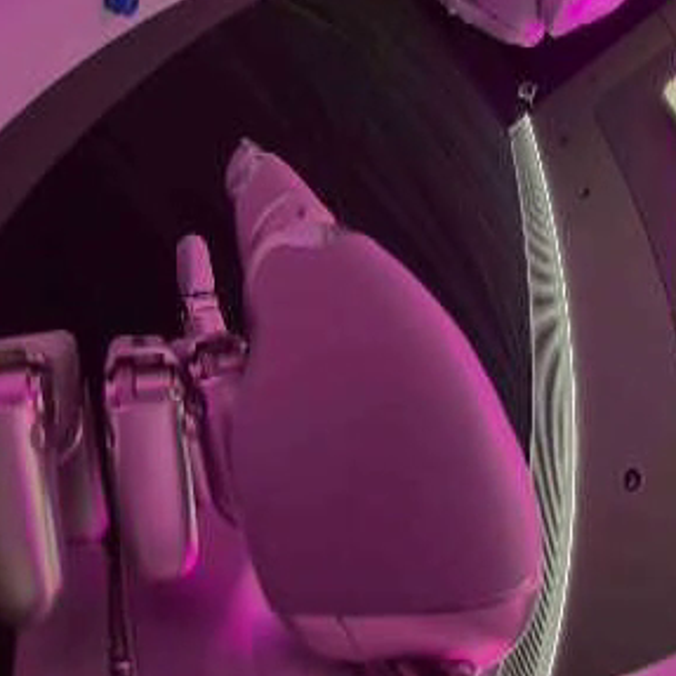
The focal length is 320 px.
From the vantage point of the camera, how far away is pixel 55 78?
0.13 meters

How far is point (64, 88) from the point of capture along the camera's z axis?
0.507ft

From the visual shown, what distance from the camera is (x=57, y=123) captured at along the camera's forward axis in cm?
17.1

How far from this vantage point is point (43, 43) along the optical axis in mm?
103
